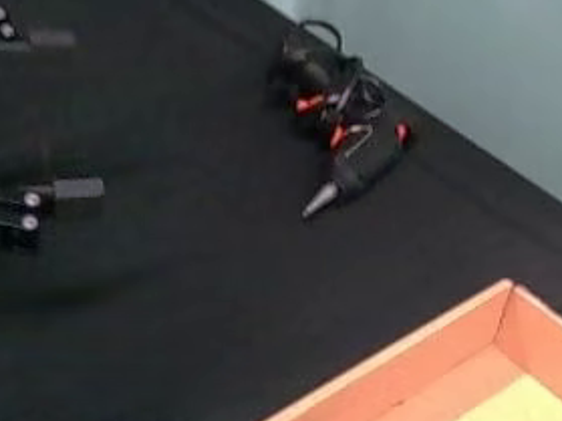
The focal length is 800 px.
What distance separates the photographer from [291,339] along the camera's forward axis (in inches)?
15.16

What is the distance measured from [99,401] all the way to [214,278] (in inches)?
3.68

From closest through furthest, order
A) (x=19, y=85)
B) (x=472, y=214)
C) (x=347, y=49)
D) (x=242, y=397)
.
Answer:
(x=242, y=397), (x=472, y=214), (x=19, y=85), (x=347, y=49)

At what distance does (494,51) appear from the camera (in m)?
0.855

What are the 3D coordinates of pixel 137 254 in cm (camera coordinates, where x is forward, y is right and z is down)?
(42.2, -7.4, 2.4)

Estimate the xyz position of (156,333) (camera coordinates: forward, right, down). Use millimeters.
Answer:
(381, -59, 59)

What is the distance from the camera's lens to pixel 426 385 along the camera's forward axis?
363 millimetres

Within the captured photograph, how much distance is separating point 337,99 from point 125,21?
0.225 m

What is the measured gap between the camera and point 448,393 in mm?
362

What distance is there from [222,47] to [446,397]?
1.152ft

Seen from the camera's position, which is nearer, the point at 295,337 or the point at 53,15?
the point at 295,337

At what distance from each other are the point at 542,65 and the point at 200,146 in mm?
451

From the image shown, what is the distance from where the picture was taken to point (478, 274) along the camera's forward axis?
0.434 m

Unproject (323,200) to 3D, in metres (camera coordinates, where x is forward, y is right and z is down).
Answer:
(0.454, 0.025, -0.005)

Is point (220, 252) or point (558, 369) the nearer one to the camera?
point (558, 369)

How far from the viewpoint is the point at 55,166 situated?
0.477 meters

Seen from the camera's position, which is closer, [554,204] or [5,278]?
[5,278]

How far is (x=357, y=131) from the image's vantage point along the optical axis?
48.9 centimetres

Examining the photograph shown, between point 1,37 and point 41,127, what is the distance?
173 mm

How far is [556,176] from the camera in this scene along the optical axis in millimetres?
838

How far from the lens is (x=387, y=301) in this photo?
1.352ft

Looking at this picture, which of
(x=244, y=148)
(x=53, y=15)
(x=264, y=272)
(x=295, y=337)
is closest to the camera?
(x=295, y=337)

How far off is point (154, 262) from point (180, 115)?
0.145 meters
